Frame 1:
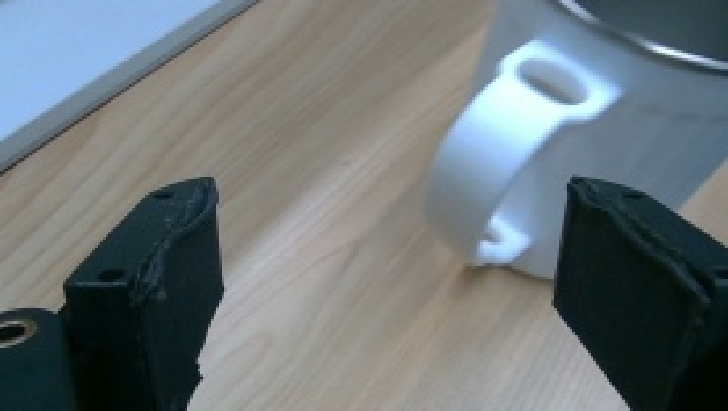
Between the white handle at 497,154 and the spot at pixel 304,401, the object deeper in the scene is the spot at pixel 304,401.
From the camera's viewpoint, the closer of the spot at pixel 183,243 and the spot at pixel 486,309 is the spot at pixel 183,243.
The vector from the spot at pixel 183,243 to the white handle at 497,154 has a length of 8.5 cm.
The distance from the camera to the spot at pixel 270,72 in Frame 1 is 26.8 cm.
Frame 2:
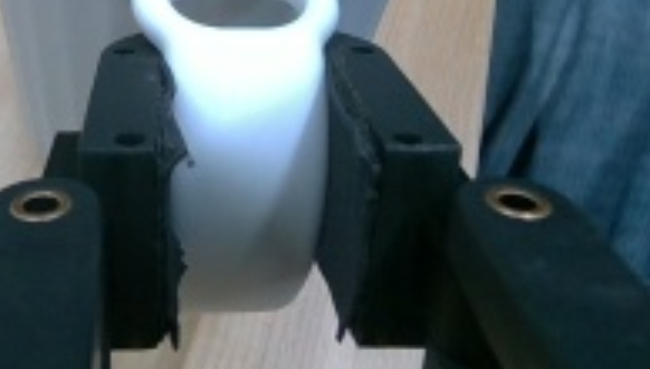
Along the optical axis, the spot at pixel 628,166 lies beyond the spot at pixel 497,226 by 22.6 cm.
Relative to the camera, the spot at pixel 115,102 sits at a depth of 8.3 cm.
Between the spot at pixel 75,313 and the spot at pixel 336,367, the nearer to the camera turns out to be the spot at pixel 75,313.
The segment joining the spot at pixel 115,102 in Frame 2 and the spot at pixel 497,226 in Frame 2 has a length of 4.4 cm.
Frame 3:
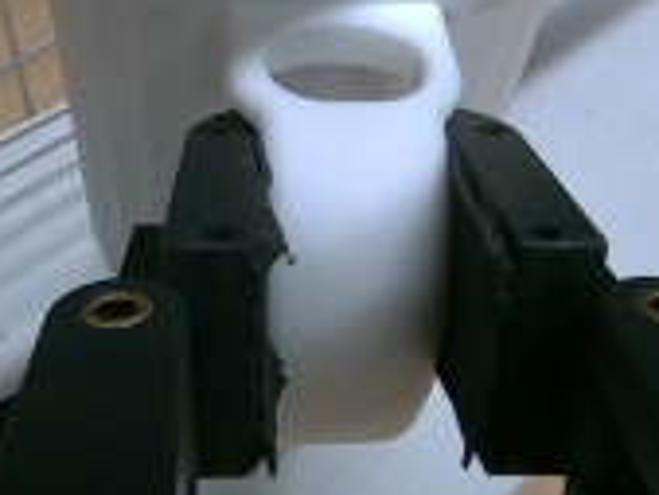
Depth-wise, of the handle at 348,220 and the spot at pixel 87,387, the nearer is the spot at pixel 87,387.
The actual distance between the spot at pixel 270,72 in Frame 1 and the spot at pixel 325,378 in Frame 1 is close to 15.0 cm.
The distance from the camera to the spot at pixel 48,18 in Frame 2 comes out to 12.6 cm.
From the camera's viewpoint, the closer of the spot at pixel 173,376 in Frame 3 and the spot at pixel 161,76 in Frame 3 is the spot at pixel 173,376 in Frame 3.
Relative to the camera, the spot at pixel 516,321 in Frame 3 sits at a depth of 8.1 cm.
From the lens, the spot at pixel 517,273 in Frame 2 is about 7.0 cm away.
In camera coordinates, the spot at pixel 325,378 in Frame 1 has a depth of 17.9 cm.
